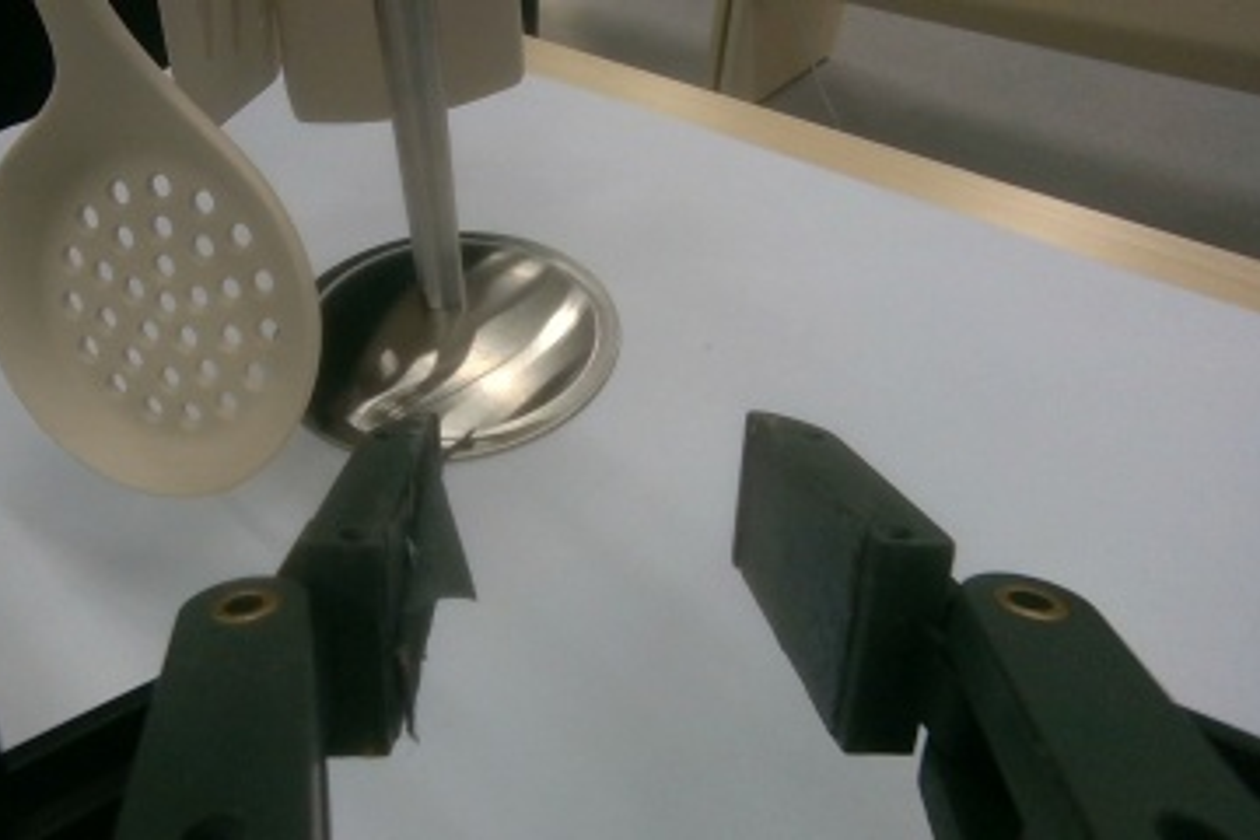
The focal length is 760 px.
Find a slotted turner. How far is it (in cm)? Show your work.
Pixel: (145, 278)
Endpoints: (13, 149), (282, 444)
Size in the image = sqrt((282 - 13)^2 + (444 - 149)^2) = 399 px
True size ≈ 10.9 cm
Distance from the camera = focal length * true size / size in the image = 760 * 10.9 / 399 = 20.8 cm
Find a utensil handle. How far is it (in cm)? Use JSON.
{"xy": [404, 54], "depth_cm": 24.6}
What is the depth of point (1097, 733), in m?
0.051
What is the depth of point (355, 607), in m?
0.072
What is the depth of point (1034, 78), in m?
2.001
